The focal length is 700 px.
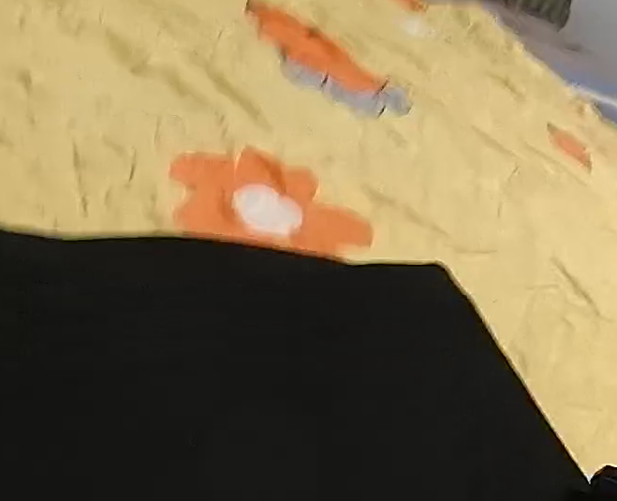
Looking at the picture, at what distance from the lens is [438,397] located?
24.1cm

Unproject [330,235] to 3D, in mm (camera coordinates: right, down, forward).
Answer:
(10, -7, 310)

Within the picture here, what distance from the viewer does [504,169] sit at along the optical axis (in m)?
0.49

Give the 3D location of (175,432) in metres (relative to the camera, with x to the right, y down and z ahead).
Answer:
(-0.035, 0.048, 0.182)

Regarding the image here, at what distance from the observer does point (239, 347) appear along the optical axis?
21.9 centimetres

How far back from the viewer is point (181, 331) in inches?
8.43

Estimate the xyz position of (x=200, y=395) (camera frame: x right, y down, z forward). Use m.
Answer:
(-0.031, 0.041, 0.196)

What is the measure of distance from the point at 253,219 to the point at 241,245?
0.105 ft

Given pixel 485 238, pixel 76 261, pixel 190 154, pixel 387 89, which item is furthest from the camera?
pixel 387 89

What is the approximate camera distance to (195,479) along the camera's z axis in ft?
0.57

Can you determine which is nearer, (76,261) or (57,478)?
(57,478)

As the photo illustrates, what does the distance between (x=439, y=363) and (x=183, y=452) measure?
11.5cm

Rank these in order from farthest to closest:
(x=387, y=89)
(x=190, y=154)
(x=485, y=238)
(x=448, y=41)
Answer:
(x=448, y=41) → (x=387, y=89) → (x=485, y=238) → (x=190, y=154)

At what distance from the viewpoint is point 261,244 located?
0.891ft

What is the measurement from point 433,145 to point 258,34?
0.16 meters

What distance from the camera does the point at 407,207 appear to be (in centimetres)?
36.5

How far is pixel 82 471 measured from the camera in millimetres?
160

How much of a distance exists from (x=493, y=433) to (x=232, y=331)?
0.327ft

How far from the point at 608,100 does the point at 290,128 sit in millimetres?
1155

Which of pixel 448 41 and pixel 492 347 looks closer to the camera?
pixel 492 347

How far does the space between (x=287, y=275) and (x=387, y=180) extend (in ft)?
0.45

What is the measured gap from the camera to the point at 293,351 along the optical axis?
229 millimetres

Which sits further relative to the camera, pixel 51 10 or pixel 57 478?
pixel 51 10
